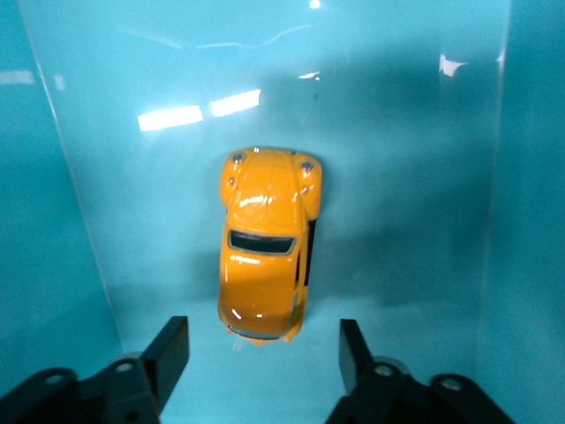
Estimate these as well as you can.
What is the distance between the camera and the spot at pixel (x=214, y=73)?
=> 6.4 inches
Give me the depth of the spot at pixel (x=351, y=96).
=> 6.3 inches
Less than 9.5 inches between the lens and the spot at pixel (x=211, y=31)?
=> Yes
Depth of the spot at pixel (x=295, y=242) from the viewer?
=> 5.9 inches
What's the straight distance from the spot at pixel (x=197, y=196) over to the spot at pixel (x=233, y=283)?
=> 2.2 inches
